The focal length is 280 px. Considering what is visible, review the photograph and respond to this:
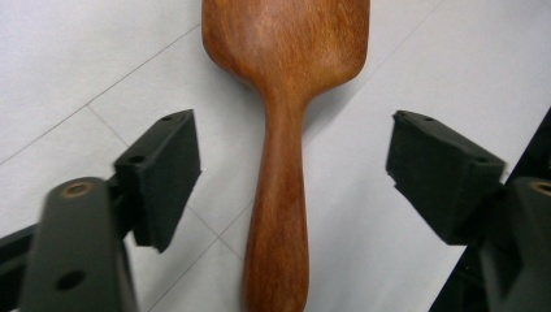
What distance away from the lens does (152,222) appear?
0.08 metres

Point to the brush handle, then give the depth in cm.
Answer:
(278,215), 11.9 cm

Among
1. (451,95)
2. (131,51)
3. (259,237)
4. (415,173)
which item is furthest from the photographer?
(451,95)

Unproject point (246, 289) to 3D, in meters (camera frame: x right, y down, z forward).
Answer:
(-0.013, 0.058, 0.123)

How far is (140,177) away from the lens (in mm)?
70

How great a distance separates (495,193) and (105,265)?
0.09 m

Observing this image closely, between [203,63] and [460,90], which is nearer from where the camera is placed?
[203,63]

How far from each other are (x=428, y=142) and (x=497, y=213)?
26mm

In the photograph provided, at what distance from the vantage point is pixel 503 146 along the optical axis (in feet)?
0.61

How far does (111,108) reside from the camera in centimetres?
14.2

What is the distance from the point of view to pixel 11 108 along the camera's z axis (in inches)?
5.24

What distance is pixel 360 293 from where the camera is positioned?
145 millimetres

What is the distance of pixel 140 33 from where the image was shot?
6.10 inches

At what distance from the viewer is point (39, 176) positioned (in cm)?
12.9

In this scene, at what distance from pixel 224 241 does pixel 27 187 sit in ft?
0.30

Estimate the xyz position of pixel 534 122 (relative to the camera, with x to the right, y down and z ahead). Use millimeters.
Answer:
(181, -23, 195)

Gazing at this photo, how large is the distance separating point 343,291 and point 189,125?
113 mm

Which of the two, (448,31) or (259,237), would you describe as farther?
(448,31)
